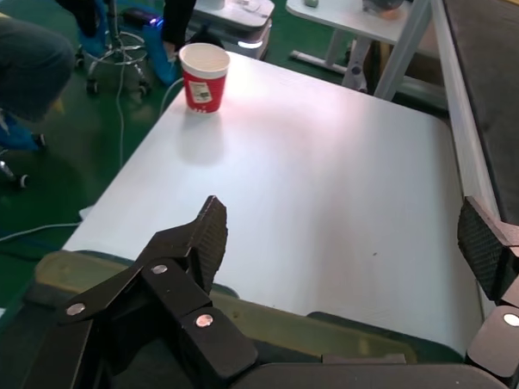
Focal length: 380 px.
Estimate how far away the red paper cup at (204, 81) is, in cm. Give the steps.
Real size ≈ 12.7 cm
Edges: (204, 43), (204, 112)
Size in the image = 112 - 43 = 69 px
Distance = focal length × real size / size in the image = 380 × 12.7 / 69 = 69.9 cm
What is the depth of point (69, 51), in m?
1.221
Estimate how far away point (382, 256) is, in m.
0.595
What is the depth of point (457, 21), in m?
0.732
